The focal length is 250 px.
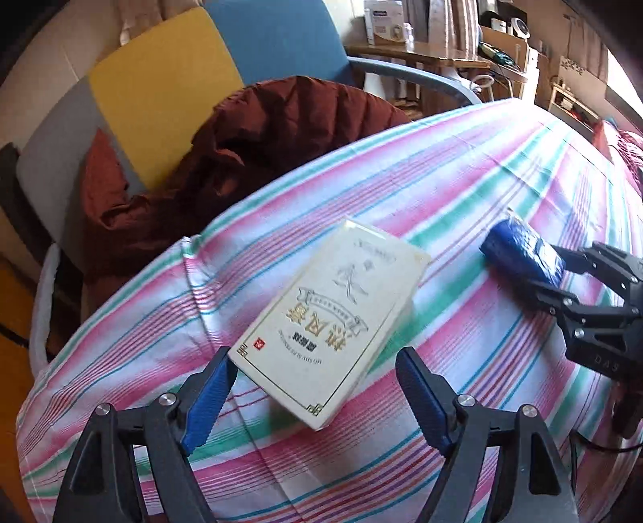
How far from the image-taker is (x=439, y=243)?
6.73 inches

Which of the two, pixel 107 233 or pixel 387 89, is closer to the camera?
pixel 107 233

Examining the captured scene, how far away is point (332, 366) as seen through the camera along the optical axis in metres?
0.091

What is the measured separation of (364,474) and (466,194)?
23.9 cm

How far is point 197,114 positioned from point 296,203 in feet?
1.830

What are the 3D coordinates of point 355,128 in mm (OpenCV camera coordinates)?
(66, -251, 352)

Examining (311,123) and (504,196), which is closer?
(504,196)

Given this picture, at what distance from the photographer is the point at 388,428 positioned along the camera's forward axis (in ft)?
0.374

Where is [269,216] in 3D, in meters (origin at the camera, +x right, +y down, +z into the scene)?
(-0.042, -0.056, 0.213)

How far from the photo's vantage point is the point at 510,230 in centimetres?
13.4

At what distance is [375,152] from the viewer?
0.787 feet

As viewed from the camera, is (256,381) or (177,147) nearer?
(256,381)

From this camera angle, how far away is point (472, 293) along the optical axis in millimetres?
146

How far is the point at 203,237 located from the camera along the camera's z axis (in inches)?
8.64

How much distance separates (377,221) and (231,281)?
0.125 meters

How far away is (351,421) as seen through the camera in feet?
0.393

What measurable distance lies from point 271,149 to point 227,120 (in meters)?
0.089

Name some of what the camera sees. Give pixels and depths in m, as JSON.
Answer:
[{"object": "pack", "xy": [522, 253], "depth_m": 0.123}, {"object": "striped cloth", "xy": [442, 193], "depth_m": 0.196}]
